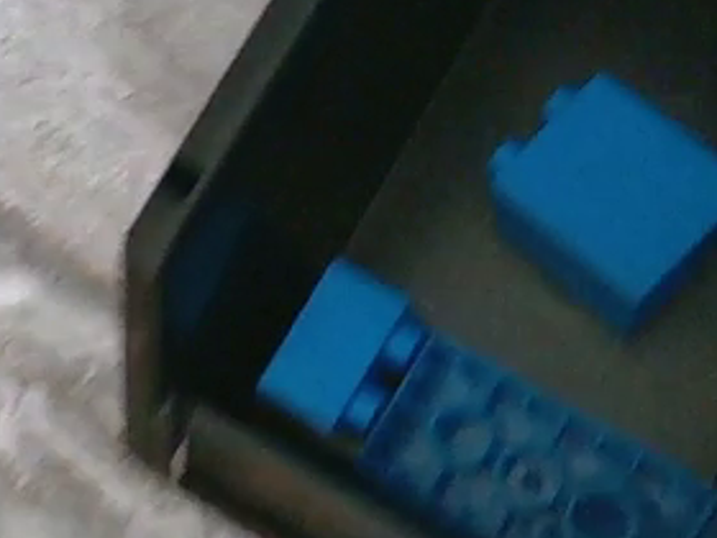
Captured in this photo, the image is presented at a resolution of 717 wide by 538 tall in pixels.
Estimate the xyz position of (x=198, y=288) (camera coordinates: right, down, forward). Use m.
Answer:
(-0.031, 0.004, 0.194)

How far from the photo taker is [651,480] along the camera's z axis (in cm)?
20.1

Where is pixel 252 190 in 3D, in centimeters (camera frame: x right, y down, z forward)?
(-2.1, -1.5, 19.6)

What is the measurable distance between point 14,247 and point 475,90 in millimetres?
132

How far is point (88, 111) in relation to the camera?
281 millimetres

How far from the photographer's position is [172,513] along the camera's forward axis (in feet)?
0.806

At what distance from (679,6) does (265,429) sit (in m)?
0.139

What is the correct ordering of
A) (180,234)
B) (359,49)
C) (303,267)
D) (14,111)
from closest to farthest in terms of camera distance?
(180,234), (359,49), (303,267), (14,111)

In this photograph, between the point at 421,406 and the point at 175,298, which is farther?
the point at 421,406

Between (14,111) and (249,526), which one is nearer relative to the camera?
(249,526)

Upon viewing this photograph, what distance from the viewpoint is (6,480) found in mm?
257

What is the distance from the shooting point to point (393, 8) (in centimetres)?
21.2

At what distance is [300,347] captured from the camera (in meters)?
0.214

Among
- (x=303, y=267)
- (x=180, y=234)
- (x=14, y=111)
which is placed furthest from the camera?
(x=14, y=111)

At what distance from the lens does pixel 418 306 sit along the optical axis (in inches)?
9.59

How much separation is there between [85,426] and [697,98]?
169 millimetres

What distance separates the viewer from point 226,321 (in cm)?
21.2

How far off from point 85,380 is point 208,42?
9.9cm

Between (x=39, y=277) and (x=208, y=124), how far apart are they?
11.1 cm

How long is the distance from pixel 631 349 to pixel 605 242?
36mm

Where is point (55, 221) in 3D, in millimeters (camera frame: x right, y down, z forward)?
(-85, -13, 274)

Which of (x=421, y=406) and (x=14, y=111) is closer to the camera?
(x=421, y=406)

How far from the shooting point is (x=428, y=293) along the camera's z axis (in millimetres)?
244
